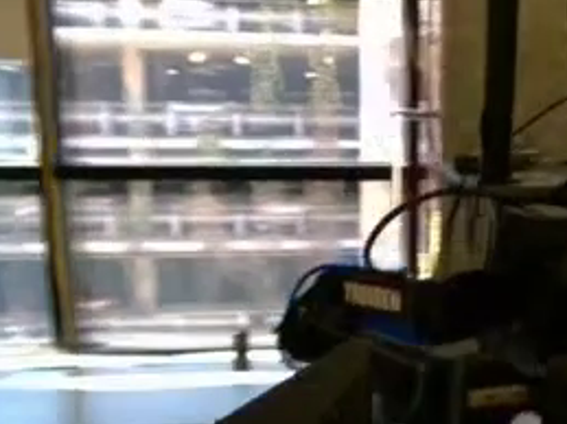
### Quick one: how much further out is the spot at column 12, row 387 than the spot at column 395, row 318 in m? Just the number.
2.33

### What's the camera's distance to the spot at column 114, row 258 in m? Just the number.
3.38

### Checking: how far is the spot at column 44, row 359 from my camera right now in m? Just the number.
3.28

